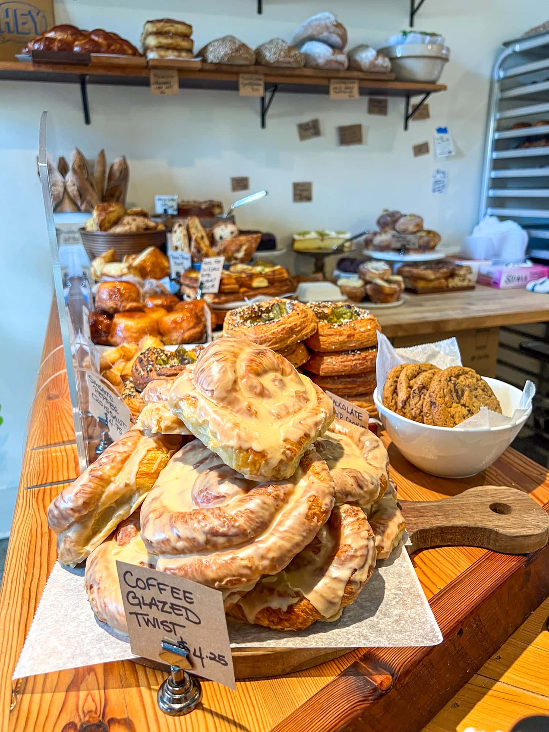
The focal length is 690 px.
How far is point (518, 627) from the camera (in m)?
0.700
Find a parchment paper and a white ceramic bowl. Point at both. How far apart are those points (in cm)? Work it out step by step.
Parchment paper: at (355, 625), depth ≈ 55.7 cm
White ceramic bowl: at (455, 439), depth ≈ 74.9 cm
Offset across the image ≈ 18.3 cm
Depth offset = 74.9 − 55.7 = 19.2 cm
Distance = √(offset across the image² + depth offset²) = √(18.3² + 19.2²) = 26.5 cm
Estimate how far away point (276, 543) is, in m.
0.508
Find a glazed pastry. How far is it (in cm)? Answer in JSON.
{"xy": [231, 517], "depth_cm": 50.8}
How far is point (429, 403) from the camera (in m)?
0.775
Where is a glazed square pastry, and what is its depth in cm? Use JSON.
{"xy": [251, 407], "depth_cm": 54.6}
